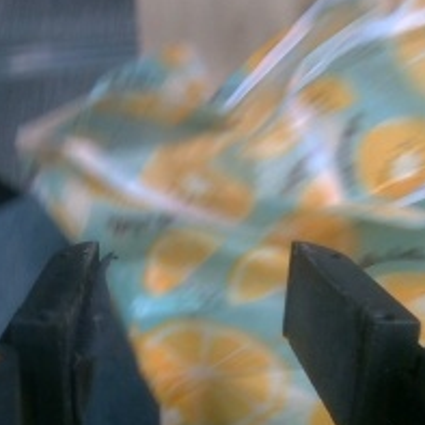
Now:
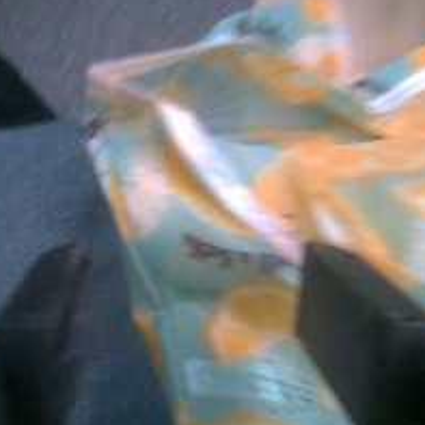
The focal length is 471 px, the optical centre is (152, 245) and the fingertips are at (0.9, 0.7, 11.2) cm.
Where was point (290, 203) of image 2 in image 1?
[169, 178]
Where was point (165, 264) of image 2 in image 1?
[105, 245]
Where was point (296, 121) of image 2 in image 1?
[180, 133]
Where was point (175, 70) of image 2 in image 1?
[79, 118]
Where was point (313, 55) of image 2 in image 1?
[180, 84]
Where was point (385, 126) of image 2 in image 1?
[240, 116]
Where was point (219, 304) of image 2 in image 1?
[147, 259]
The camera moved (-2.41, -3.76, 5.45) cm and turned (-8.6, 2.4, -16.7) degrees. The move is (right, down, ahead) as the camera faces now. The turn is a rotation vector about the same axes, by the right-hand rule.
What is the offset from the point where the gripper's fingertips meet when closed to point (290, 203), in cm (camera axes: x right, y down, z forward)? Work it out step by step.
In image 1: (169, 178)
Lens distortion: small
Without the rotation = (169, 178) rotated by (8.6, -2.4, 16.7) degrees = (179, 110)
Shift in x = 179 - 290 = -111 px
Pixels from centre = 179 - 152 = 27 px
Depth = (focal length · move right - pixels from centre · move ahead) / shift = (471 · (-2.41) - 27 · 5.45) / (-111) = (-1135.11 - 147.15) / (-111) = -1282.26 / (-111) = 11.6 cm
Right of the camera = (x - centre x) · depth / focal length = (290 - 152) · 11.6 / 471 = 3.4 cm
Down from the camera = (y - centre y) · depth / focal length = (203 - 245) · 11.6 / 471 = -1.0 cm
From the fingertips = (right, down, depth) - fingertips = (3.4, -1.0, 11.6) - (0.9, 0.7, 11.2) = (2.5, -1.7, 0.4) cm
Would closing now pinch that exact spot? maybe
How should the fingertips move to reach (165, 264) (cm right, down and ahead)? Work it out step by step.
In image 1: (105, 245)
Lens distortion: small
Without the rotation = (105, 245) rotated by (8.6, -2.4, 16.7) degrees = (97, 158)
Shift in y = 158 - 264 = -106 px
Pixels from centre = 158 - 245 = -87 px
Depth = (focal length · move down - pixels from centre · move ahead) / shift = (471 · (-3.76) - (-87) · 5.45) / (-106) = (-1770.96 - (-474.15)) / (-106) = -1296.81 / (-106) = 12.2 cm
Right of the camera = (x - centre x) · depth / focal length = (165 - 152) · 12.2 / 471 = 0.3 cm
Down from the camera = (y - centre y) · depth / focal length = (264 - 245) · 12.2 / 471 = 0.5 cm
From the fingertips = (right, down, depth) - fingertips = (0.3, 0.5, 12.2) - (0.9, 0.7, 11.2) = (-0.6, -0.2, 1.0) cm
Would closing now pinch that exact spot? maybe
